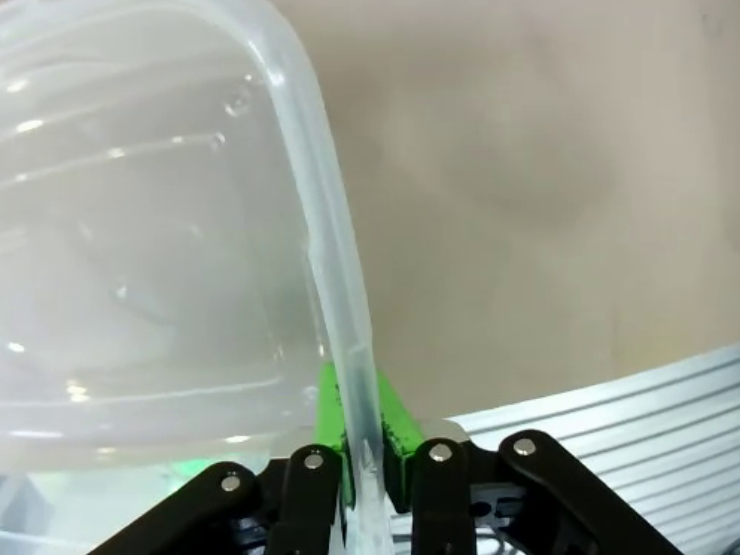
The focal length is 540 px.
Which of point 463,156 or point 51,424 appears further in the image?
point 51,424

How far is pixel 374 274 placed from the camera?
21.1 centimetres

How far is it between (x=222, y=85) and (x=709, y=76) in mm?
183

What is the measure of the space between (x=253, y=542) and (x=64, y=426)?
0.194m

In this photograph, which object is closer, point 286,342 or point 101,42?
point 101,42

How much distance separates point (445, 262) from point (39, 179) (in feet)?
0.538

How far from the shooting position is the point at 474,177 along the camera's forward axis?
194 mm

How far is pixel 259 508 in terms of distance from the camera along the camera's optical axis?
0.099 metres

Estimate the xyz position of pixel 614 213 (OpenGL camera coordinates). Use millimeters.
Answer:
(96, 25, -198)

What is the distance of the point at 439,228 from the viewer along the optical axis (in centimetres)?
20.3

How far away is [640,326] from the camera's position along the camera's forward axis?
217 mm

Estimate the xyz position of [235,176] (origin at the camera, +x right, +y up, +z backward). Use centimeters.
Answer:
(-4.6, 3.5, -17.9)

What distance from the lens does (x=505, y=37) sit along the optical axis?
6.79 inches

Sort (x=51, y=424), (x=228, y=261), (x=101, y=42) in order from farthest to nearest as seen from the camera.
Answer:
(x=51, y=424)
(x=228, y=261)
(x=101, y=42)

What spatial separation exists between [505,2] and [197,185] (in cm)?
12.6

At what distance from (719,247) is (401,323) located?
14.5 centimetres

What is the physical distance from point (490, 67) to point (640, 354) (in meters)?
0.142

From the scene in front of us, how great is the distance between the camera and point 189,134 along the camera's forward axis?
173 mm

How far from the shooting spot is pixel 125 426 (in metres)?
0.233

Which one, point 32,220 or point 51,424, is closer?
point 32,220

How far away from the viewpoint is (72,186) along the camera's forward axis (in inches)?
7.21

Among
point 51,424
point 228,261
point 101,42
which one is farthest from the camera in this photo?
point 51,424

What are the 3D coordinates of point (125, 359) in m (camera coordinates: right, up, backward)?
(-0.107, -0.036, -0.219)
